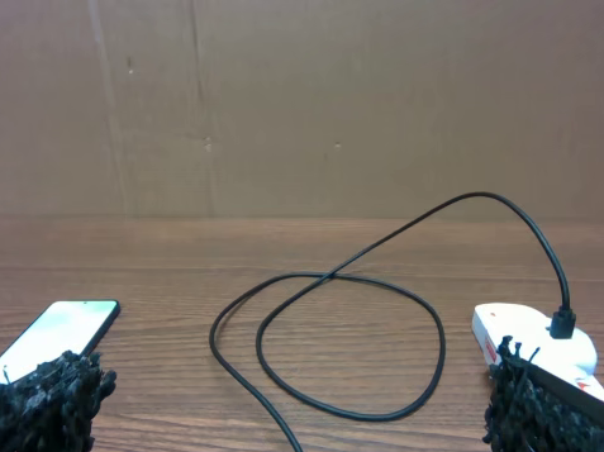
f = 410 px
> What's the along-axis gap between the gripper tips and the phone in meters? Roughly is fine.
About 0.25 metres, forward only.
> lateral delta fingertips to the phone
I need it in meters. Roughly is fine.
Around 0.22 metres to the left.
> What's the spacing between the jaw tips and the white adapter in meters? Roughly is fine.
Looks like 0.27 metres.
